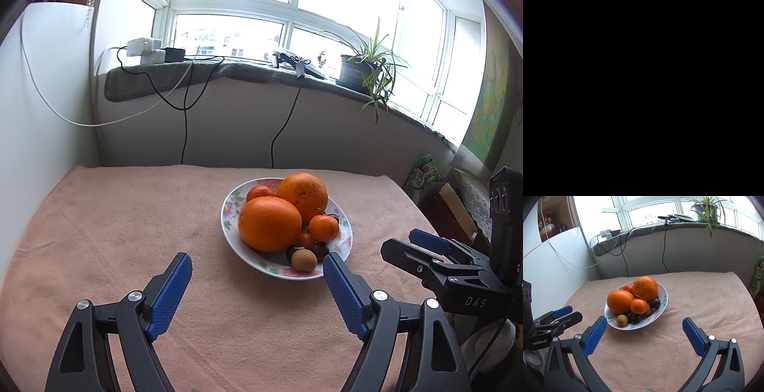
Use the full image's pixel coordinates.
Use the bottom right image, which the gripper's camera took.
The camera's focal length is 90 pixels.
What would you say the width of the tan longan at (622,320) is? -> 26 mm.
